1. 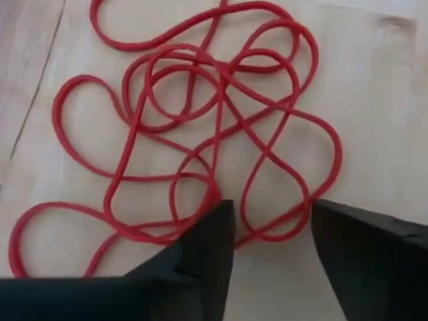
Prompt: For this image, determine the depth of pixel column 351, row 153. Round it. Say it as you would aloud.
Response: Eleven centimetres

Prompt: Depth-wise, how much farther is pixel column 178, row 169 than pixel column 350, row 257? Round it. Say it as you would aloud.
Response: Four centimetres

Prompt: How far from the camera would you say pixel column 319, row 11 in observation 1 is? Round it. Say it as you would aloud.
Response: Twelve centimetres

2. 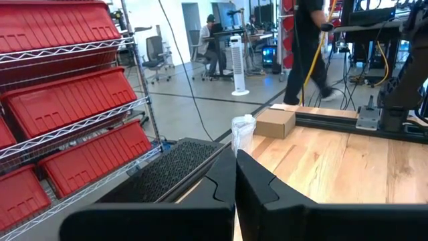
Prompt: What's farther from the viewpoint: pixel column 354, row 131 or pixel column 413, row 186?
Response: Pixel column 354, row 131

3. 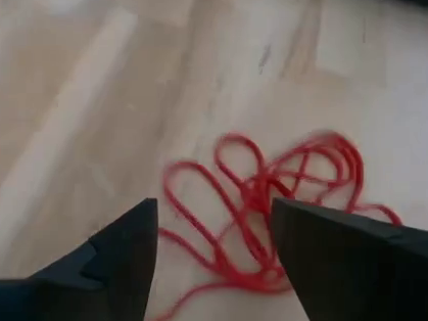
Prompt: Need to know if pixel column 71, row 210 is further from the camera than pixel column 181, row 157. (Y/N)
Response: N

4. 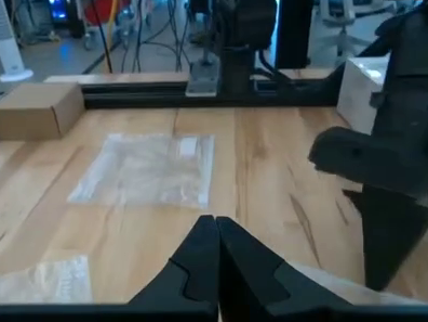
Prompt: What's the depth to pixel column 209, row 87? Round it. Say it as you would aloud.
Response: Fifty-nine centimetres

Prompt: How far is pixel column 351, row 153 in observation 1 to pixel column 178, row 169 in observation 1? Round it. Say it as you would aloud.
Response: Six centimetres

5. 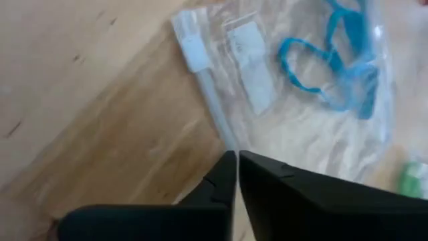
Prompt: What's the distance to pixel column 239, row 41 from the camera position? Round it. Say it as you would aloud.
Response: Eleven centimetres

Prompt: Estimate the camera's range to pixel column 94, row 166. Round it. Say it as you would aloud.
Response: Eight centimetres

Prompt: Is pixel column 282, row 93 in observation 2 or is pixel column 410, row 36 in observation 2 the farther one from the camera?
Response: Pixel column 282, row 93 in observation 2

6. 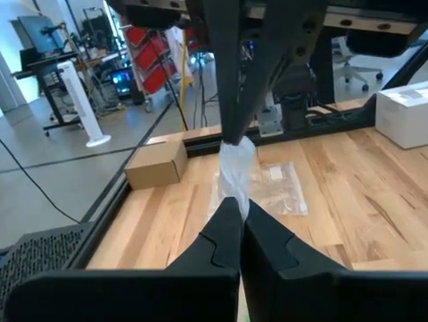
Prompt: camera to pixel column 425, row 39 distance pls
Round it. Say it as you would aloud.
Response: Fifty-five centimetres

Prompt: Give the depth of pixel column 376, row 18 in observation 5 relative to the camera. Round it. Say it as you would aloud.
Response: Nineteen centimetres

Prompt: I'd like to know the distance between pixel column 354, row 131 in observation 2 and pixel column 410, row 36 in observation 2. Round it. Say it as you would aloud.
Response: Thirty-two centimetres

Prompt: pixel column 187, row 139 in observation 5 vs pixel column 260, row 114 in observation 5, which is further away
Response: Pixel column 260, row 114 in observation 5

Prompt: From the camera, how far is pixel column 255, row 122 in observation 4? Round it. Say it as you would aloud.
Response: Fifty-three centimetres

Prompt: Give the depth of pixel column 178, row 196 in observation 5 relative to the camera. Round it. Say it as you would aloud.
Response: Ten centimetres

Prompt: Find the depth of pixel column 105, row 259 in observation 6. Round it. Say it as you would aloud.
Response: Forty-three centimetres

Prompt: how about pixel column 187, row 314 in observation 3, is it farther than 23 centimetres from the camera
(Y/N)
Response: N

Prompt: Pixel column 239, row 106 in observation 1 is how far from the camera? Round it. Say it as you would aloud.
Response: Twelve centimetres

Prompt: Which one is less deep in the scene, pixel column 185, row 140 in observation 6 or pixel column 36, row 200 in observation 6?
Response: Pixel column 185, row 140 in observation 6

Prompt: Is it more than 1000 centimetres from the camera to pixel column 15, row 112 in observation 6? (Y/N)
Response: N

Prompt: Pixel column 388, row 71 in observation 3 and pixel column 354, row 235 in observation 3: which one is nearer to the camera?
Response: Pixel column 354, row 235 in observation 3

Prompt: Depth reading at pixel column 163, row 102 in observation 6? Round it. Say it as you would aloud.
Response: Three hundred ninety-four centimetres

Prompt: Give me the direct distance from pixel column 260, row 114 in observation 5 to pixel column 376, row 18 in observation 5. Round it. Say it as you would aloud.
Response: Sixteen centimetres

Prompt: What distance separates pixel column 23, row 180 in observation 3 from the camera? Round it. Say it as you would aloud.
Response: Fourteen centimetres

